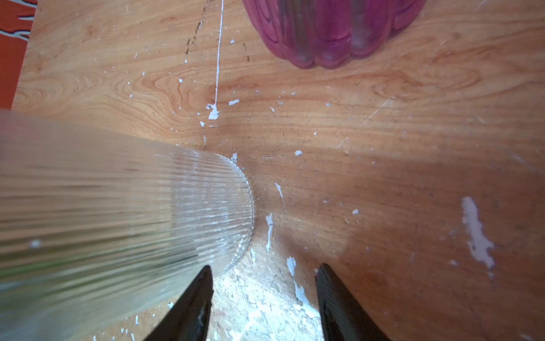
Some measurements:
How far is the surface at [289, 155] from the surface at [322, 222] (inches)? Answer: 1.8
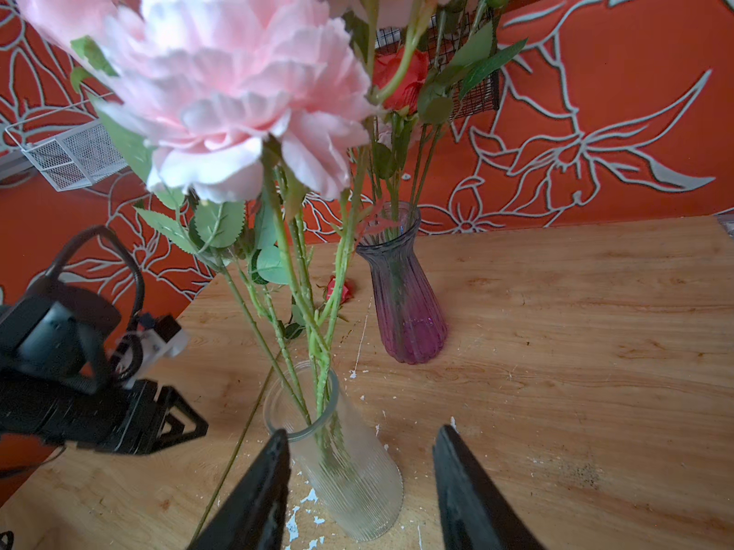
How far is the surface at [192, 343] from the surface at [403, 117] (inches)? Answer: 26.1
